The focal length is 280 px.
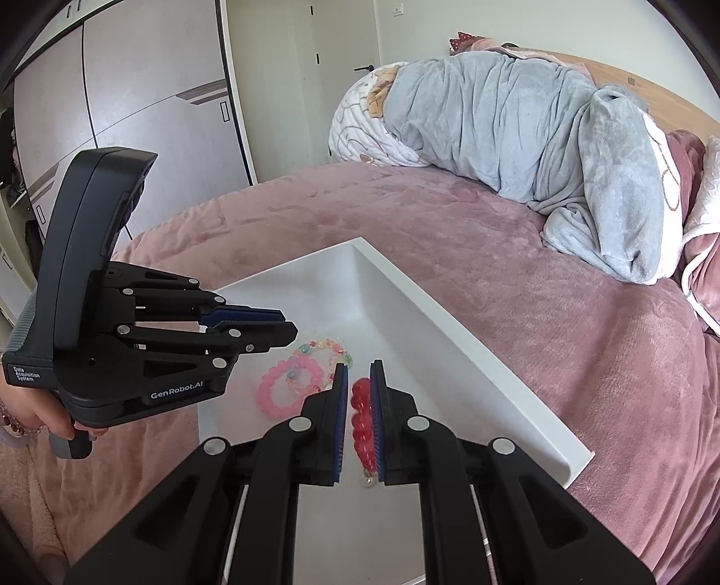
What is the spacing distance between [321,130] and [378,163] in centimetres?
186.9

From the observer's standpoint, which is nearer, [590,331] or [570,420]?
[570,420]

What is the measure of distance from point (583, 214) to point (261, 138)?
7.769ft

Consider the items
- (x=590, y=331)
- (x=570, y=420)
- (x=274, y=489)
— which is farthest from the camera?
(x=590, y=331)

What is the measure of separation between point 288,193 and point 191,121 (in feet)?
4.221

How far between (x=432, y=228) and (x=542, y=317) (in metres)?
0.283

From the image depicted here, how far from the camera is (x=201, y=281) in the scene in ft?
1.400

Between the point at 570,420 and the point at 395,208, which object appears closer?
the point at 570,420

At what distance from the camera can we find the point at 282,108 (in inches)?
75.39

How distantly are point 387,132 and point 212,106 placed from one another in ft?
4.303

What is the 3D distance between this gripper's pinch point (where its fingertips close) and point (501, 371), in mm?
81

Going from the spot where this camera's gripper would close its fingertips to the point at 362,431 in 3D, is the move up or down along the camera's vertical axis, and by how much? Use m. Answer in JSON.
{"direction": "down", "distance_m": 0.026}

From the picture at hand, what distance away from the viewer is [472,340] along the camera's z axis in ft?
0.532

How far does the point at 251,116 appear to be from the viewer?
1.796 meters

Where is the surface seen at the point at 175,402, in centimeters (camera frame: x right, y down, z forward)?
(-8.0, 4.4, 9.4)

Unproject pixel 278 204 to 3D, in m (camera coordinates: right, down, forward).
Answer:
(-0.194, -0.227, 0.613)

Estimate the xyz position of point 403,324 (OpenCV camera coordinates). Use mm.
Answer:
(37, 22, 235)

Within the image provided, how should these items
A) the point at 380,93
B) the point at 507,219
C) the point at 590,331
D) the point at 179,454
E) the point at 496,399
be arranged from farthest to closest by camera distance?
the point at 380,93
the point at 507,219
the point at 590,331
the point at 179,454
the point at 496,399

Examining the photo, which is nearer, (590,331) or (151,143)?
(590,331)

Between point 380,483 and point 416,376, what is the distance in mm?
105

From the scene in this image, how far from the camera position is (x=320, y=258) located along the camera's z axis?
0.292 meters

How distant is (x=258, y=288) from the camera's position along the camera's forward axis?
0.277 m

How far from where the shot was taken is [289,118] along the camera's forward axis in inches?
79.31

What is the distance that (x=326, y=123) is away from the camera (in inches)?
85.92

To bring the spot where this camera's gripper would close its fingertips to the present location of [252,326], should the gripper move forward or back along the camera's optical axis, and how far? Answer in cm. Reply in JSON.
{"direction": "forward", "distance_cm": 2.7}

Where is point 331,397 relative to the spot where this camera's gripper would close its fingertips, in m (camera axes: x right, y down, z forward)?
(-0.011, -0.002, -0.036)

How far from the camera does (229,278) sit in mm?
431
